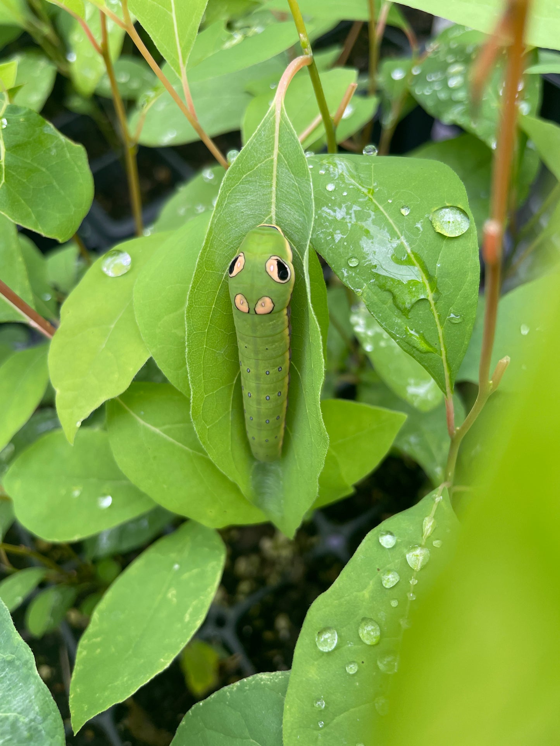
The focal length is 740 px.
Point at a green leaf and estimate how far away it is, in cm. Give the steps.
Location: (213, 328)
Opposite edges: (273, 104), (288, 534)
Apparent size = √((288 - 273)² + (534 - 104)²) = 430 px
True size ≈ 7.0 cm
Depth = focal length · true size / apparent size = 740 · 7.0 / 430 = 12.0 cm
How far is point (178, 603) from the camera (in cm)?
14.2
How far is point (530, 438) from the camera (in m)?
0.063
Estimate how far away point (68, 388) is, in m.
0.132
